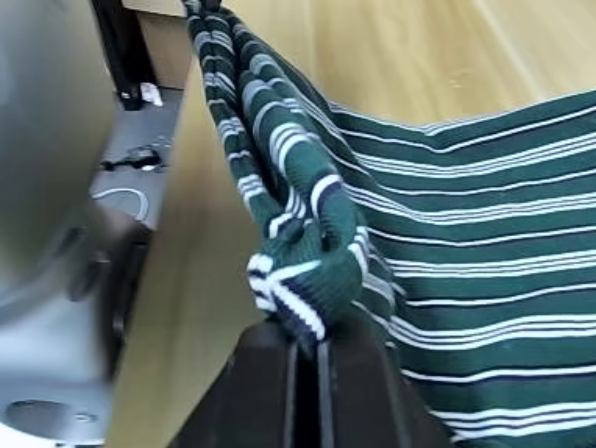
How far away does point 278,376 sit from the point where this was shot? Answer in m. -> 0.068 meters
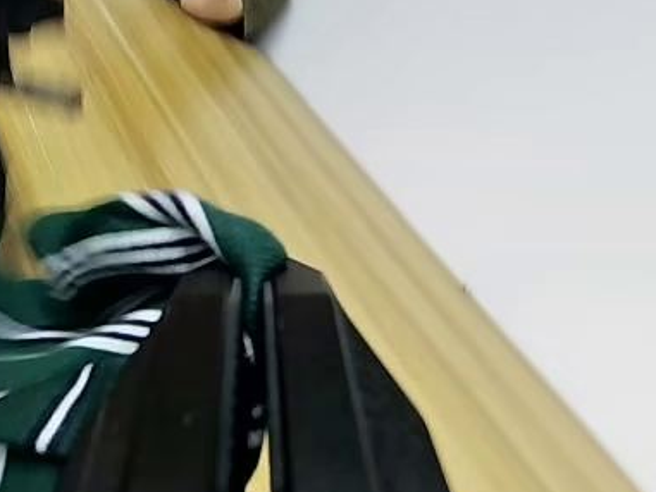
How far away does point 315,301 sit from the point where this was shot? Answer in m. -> 0.077 meters
